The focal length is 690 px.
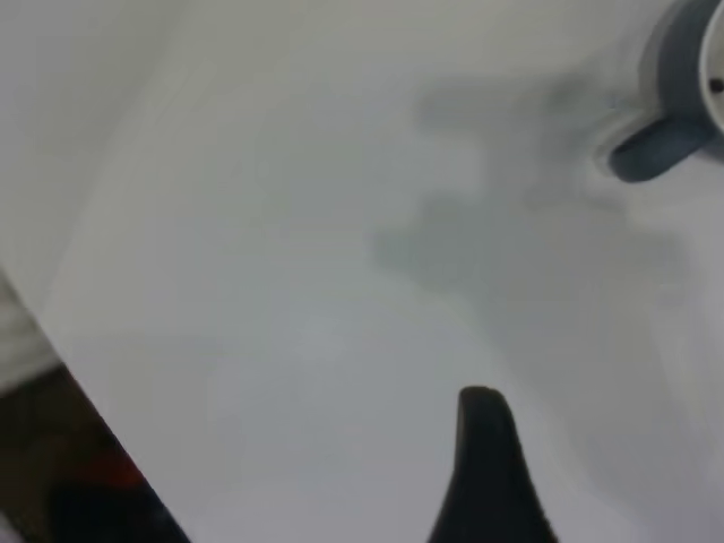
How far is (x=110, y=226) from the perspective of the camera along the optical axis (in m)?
0.465

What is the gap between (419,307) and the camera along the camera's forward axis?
0.421 metres

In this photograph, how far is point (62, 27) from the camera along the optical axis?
44.6 centimetres

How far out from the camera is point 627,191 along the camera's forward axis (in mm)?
378

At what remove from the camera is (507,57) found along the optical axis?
0.380 meters

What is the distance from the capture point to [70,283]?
482mm

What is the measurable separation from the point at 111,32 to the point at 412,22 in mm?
192

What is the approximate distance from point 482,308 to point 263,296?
0.460ft

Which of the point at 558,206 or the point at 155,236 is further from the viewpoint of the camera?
the point at 155,236

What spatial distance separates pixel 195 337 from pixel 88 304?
3.20 inches

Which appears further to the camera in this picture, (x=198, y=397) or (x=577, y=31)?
(x=198, y=397)

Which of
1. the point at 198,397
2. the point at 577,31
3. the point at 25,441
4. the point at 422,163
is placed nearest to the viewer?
the point at 577,31

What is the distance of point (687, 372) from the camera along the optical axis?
389 millimetres

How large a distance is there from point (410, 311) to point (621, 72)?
0.176 meters

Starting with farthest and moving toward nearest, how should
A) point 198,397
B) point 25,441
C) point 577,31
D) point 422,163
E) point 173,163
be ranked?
point 25,441
point 198,397
point 173,163
point 422,163
point 577,31

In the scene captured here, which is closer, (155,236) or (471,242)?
(471,242)

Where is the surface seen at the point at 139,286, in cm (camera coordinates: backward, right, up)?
(-46.8, -15.5, -0.5)

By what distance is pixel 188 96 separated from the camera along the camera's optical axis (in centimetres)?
43.2

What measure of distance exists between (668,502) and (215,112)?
35.6 cm

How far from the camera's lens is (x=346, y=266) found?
0.427 metres

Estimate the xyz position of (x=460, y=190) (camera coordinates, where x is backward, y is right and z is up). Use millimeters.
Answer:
(-400, 53, 52)

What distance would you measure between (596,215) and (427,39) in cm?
13.6

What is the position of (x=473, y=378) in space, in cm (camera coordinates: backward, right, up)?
(-42.2, 6.3, -6.0)
